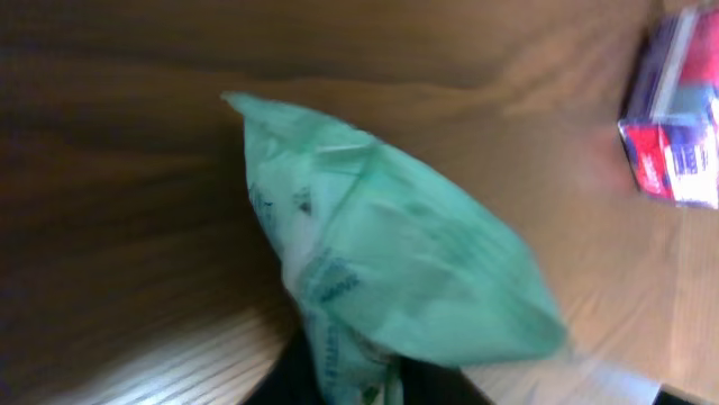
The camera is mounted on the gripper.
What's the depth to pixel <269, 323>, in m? 0.110
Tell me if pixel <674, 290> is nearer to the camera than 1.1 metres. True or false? True.
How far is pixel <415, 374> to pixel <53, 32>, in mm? 95
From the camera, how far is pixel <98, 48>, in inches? 3.1
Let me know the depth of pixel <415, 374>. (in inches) 2.3
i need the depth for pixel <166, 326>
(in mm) 92
